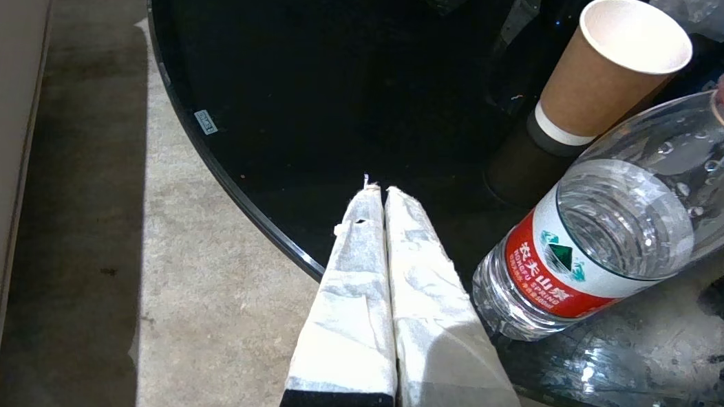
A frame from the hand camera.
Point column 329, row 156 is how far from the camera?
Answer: 35.4 cm.
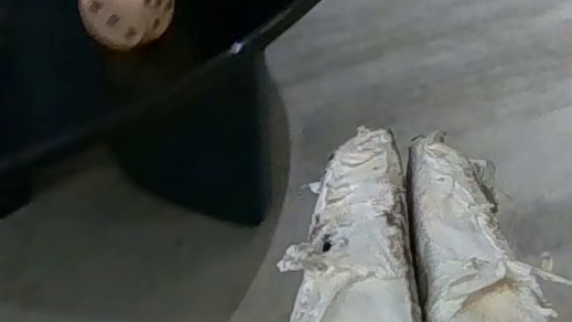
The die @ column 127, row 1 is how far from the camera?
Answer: 50.8 cm.
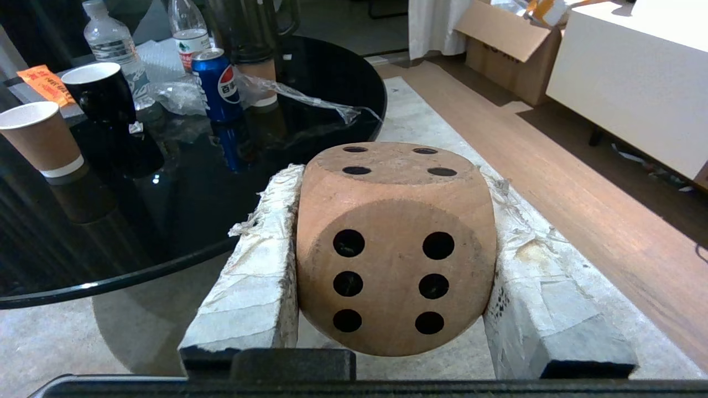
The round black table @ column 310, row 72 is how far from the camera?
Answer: 81.5 cm.
